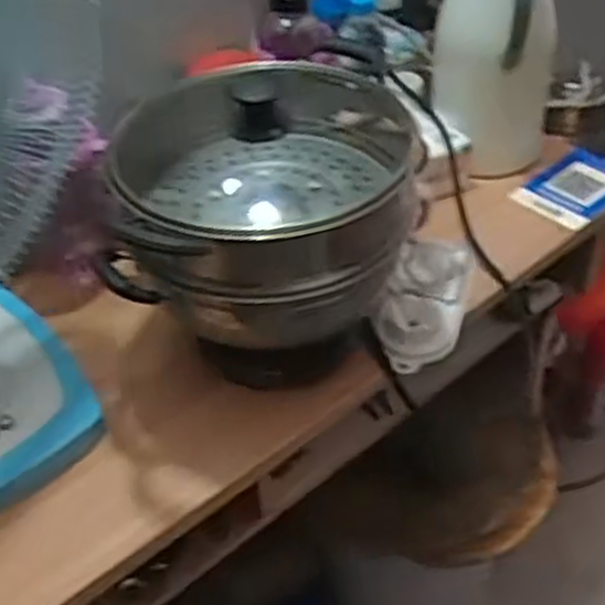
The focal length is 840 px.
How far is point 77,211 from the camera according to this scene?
2.888 feet

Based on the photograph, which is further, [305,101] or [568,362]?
[568,362]

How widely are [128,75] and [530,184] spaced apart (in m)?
0.54

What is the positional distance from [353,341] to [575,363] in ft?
2.75

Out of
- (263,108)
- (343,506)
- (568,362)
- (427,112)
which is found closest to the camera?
(263,108)

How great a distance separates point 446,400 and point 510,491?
5.58 inches

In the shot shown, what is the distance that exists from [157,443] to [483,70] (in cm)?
58.1

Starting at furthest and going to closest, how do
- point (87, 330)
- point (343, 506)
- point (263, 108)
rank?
point (343, 506)
point (87, 330)
point (263, 108)

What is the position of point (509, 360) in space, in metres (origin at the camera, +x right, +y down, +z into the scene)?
(0.283, 0.079, 1.168)

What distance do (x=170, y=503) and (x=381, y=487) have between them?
463mm

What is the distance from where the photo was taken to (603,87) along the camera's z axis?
47.01 inches

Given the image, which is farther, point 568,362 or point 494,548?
point 568,362

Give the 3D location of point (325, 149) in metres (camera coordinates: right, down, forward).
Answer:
(0.022, -0.151, 0.825)

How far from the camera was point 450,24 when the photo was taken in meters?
0.94

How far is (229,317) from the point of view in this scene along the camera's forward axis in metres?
0.72

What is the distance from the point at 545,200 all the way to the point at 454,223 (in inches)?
5.10

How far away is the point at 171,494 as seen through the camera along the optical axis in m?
0.76

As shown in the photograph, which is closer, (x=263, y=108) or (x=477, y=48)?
(x=263, y=108)

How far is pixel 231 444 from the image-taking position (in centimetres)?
79.0

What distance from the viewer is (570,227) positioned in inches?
39.08

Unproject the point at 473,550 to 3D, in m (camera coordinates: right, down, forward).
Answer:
(0.216, 0.313, 1.090)

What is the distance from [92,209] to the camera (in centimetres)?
88.3

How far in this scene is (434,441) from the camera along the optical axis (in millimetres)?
1170
